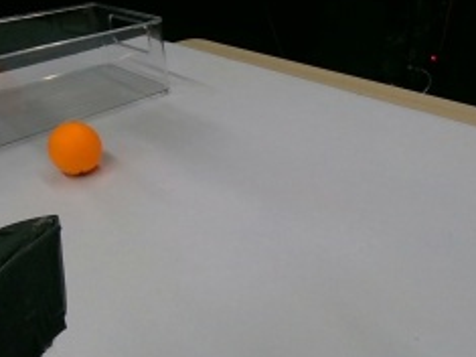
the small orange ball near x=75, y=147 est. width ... 1.6 in.
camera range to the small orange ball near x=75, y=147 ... 12.7 in.
